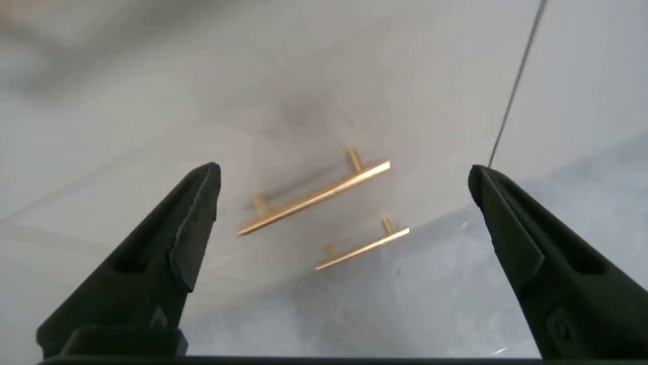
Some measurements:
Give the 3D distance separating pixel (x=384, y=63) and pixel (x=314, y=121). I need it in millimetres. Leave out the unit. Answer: 69
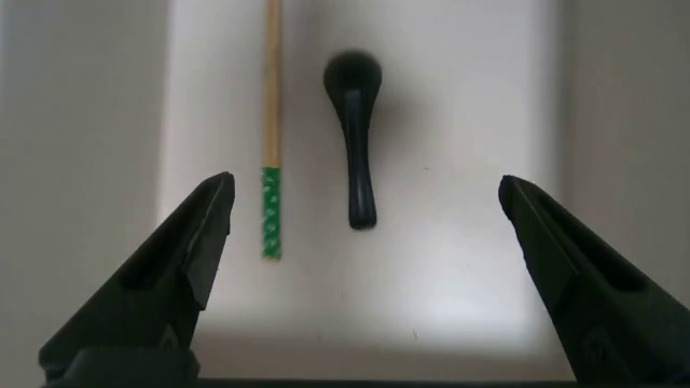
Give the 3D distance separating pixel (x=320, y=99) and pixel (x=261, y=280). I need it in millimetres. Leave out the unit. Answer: 162
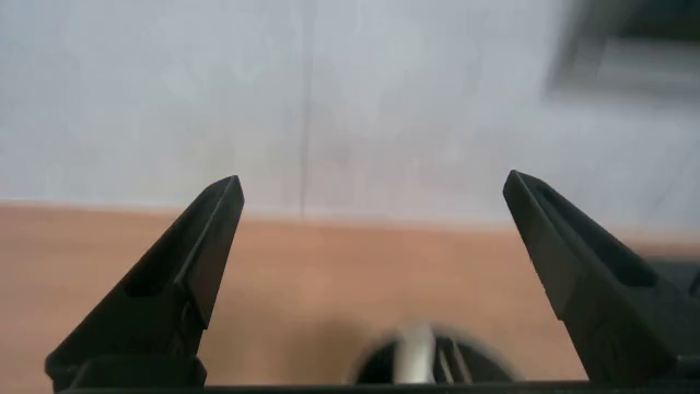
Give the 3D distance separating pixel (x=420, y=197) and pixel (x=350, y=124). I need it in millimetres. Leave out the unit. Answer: 237
